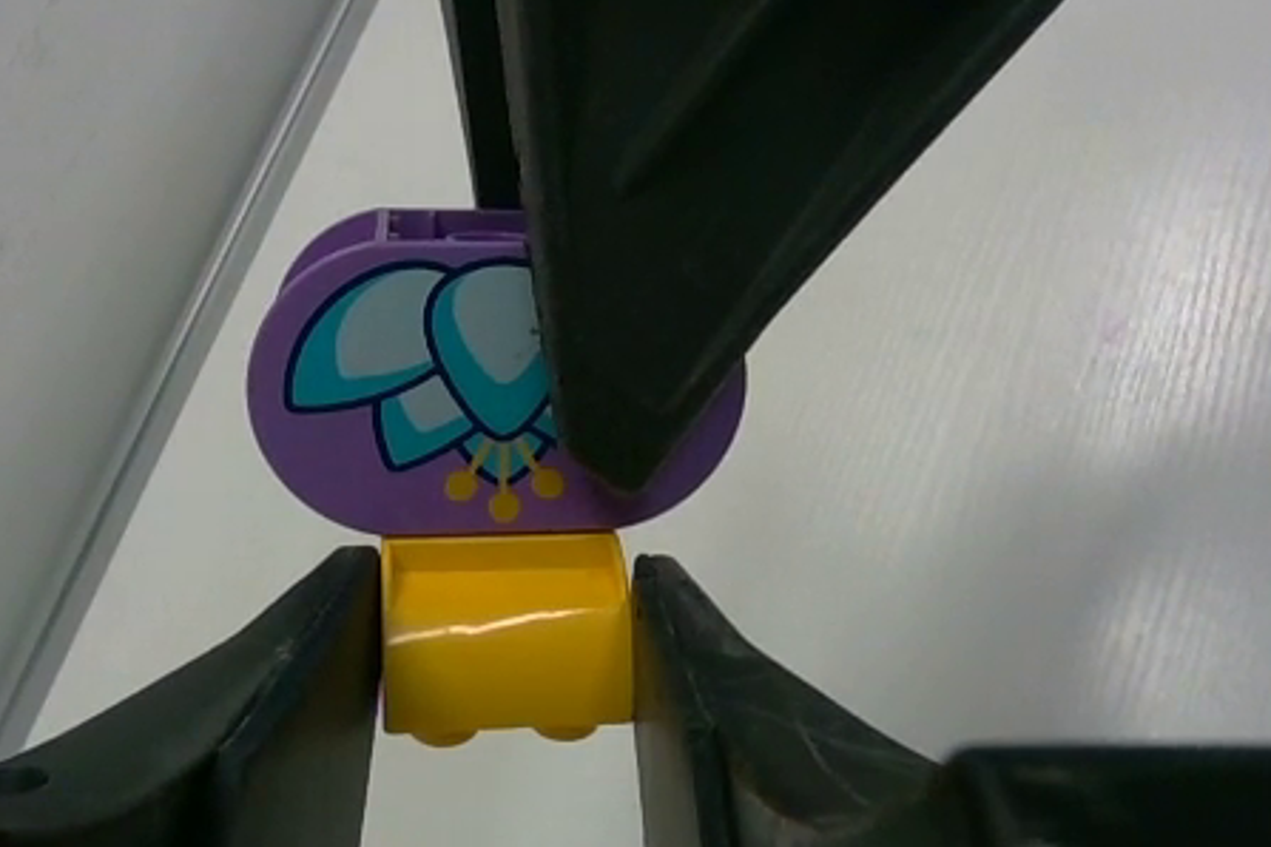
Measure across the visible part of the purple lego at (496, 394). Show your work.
Physical span ≈ 4.1 cm
Edges: (496, 214), (496, 532)
Span in pixels = 532 - 214 = 318 px
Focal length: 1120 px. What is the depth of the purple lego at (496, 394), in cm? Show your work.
Depth = focal length × physical span / span in pixels = 1120 × 4.1 / 318 = 14.4 cm
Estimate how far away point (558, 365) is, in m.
0.130
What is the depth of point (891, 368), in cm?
43.7
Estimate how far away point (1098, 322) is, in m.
0.407
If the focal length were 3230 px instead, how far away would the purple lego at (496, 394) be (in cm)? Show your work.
Depth = focal length × physical span / span in pixels = 3230 × 4.1 / 318 = 41.6 cm
